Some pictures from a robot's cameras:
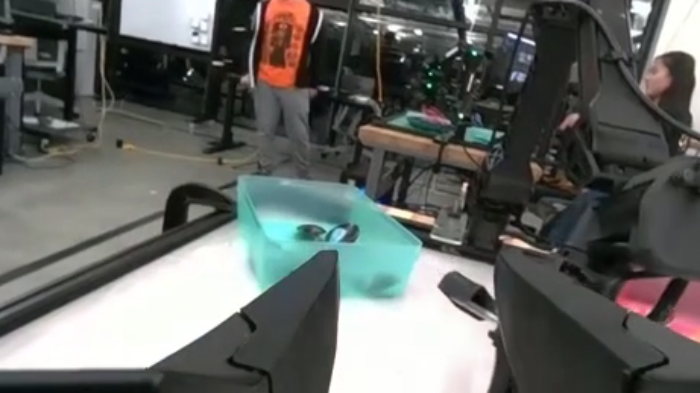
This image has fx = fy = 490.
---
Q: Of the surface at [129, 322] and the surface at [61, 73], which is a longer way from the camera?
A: the surface at [61, 73]
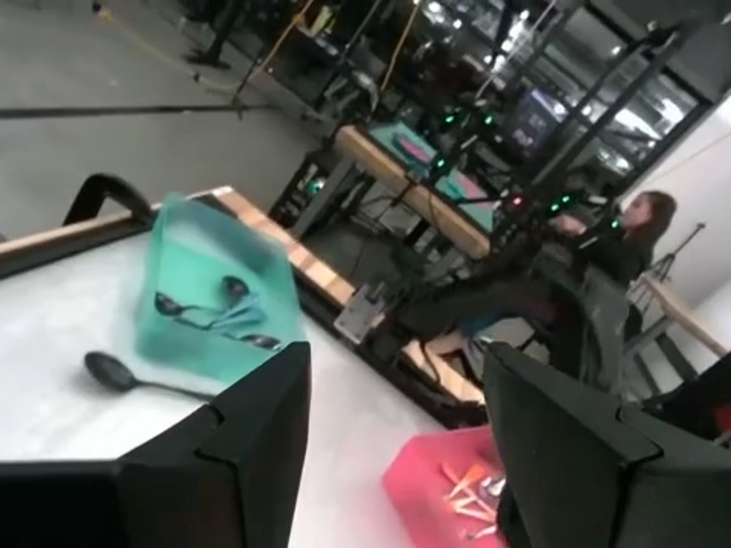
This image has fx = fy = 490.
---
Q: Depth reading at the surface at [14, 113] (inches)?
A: 82 inches
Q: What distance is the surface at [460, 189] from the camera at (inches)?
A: 98 inches
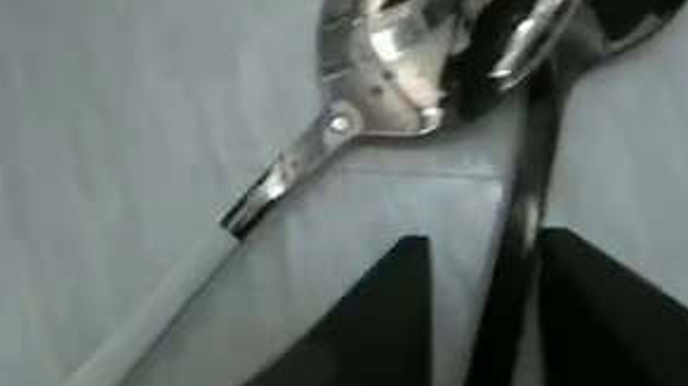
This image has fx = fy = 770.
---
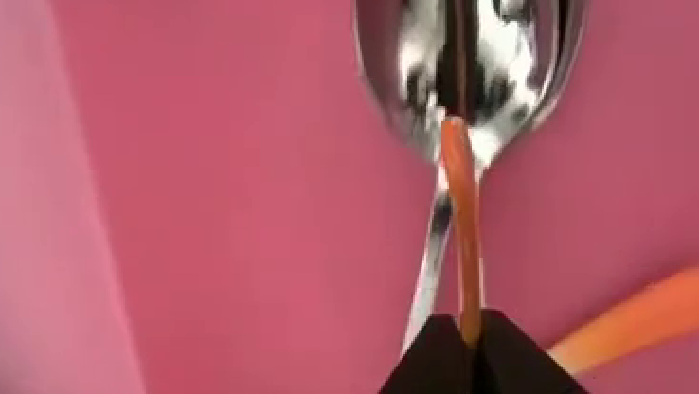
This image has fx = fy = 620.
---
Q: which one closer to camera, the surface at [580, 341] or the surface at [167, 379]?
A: the surface at [580, 341]
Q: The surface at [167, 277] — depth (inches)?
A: 7 inches
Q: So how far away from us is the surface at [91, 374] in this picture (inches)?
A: 8 inches
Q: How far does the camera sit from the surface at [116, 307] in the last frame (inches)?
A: 7 inches
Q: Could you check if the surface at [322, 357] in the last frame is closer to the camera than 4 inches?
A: no
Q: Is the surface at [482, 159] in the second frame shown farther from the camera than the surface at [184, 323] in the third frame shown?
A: yes
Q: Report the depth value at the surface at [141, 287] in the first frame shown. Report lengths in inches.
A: 20 inches
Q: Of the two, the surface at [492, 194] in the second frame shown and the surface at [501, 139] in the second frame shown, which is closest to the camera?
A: the surface at [492, 194] in the second frame shown
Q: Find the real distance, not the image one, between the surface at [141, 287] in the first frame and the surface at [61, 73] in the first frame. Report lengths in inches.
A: 172 inches
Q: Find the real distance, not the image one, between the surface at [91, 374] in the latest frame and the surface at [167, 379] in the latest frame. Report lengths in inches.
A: 1 inch
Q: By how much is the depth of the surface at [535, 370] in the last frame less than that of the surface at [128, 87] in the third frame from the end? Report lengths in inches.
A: 112 inches
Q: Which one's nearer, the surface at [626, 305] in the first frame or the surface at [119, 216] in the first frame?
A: the surface at [626, 305] in the first frame
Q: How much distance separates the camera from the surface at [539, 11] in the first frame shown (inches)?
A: 21 inches
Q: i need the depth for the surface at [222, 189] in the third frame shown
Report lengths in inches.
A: 4 inches
